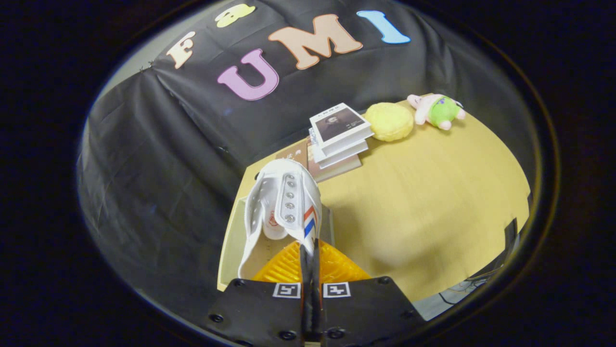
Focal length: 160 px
nearer the camera? the spot at pixel (x=277, y=78) or the spot at pixel (x=360, y=180) spot at pixel (x=360, y=180)
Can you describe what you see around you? A white shoe is right by my orange gripper fingers, above a yellowish tabletop. Farther back there is a stack of books or boxes, a fluffy yellow object and a pink and green soft toy. Black fabric hangs behind, with large colourful letters on it.
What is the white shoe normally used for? Wearing on a foot
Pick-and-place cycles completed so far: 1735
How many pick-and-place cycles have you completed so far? I have completed 1735 pick-and-place cycles so far.
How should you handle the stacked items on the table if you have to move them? Lift them one at a time from the top, gripping each firmly so the stack doesn't topple.
What distance separates the table located at (x=423, y=212) from the camera, in centimetres? Digits only. 29.6
